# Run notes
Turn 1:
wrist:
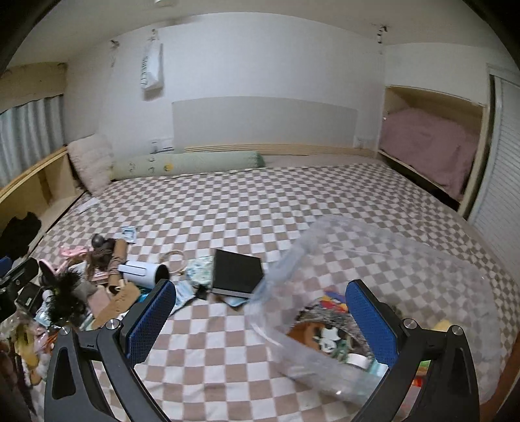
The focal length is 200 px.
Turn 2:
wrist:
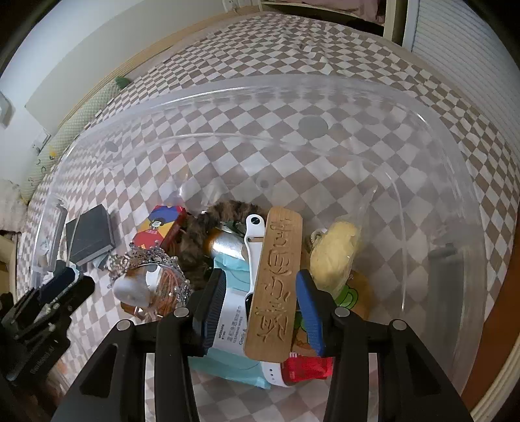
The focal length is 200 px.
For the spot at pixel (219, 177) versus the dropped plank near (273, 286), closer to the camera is the dropped plank near (273, 286).
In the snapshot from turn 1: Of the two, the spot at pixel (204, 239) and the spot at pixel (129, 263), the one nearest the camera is the spot at pixel (129, 263).
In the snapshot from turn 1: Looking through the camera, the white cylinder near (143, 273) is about 41.1 cm away.
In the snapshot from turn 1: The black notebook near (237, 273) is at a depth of 43.2 cm.
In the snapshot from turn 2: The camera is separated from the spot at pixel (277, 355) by 14.8 cm.
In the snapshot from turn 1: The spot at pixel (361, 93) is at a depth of 101.5 cm.
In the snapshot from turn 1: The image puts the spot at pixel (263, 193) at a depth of 85.7 cm.
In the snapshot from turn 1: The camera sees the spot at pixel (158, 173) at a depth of 99.2 cm.
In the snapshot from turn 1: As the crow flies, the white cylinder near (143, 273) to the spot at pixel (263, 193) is 58.8 cm.
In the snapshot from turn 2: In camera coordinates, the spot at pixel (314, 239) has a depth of 24.2 cm.
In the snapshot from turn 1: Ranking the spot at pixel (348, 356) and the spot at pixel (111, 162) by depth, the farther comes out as the spot at pixel (111, 162).
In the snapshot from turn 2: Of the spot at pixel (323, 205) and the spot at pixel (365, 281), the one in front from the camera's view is the spot at pixel (365, 281).
